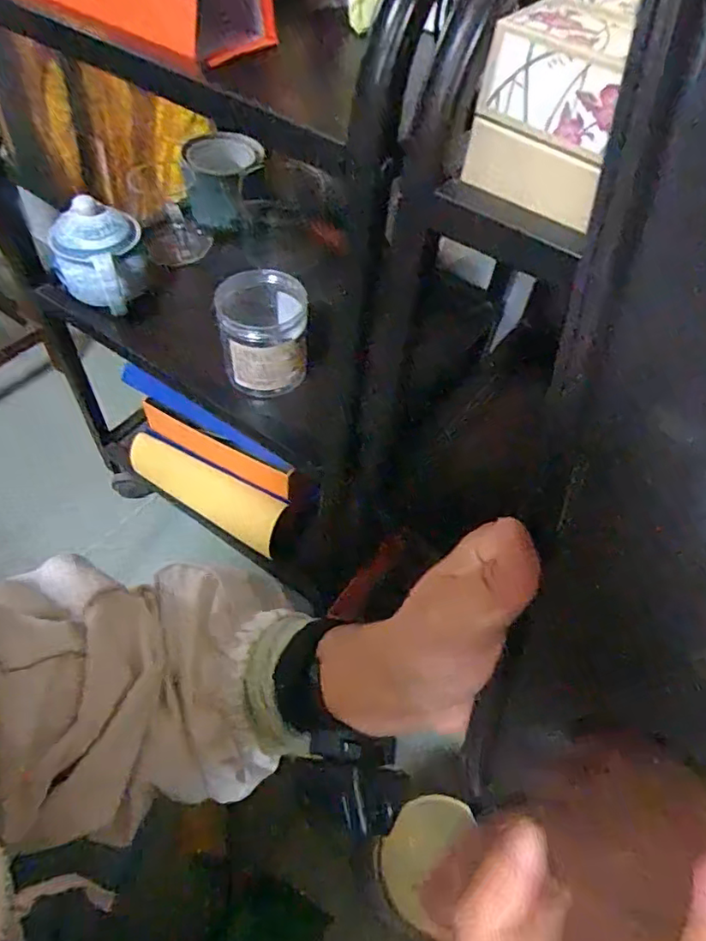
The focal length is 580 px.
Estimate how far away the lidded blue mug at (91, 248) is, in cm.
61.4
